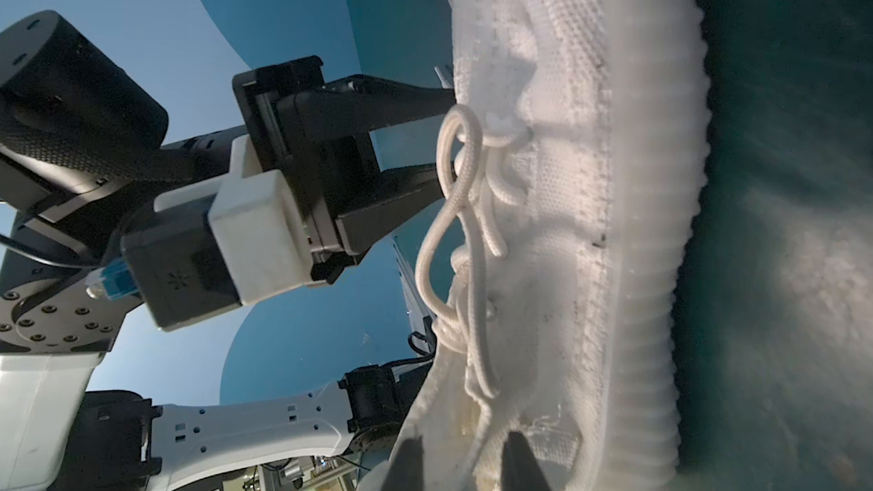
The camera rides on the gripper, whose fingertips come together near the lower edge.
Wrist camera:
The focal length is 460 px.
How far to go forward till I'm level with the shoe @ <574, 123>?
0.057 metres
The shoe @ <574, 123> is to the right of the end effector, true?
Yes
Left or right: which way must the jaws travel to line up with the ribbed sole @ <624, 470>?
Right
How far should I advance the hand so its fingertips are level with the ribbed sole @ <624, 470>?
0.038 metres
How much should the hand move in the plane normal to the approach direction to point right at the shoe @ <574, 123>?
0.033 metres right and 0.048 metres up
